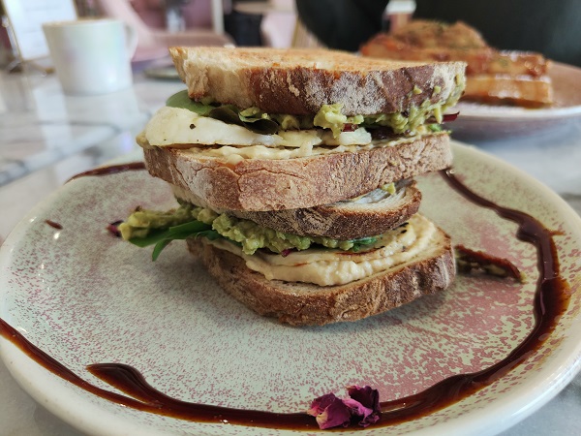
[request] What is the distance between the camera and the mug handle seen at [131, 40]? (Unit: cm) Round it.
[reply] 63cm from the camera.
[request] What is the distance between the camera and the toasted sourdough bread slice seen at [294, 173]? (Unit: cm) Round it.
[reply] 27cm from the camera.
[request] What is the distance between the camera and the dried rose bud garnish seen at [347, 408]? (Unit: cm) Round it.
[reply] 23cm from the camera.
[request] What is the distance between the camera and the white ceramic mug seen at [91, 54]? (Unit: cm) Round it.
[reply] 58cm from the camera.
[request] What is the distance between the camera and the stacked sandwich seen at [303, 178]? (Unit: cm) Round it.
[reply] 27cm from the camera.
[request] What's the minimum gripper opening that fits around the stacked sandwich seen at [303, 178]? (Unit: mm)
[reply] About 110mm.
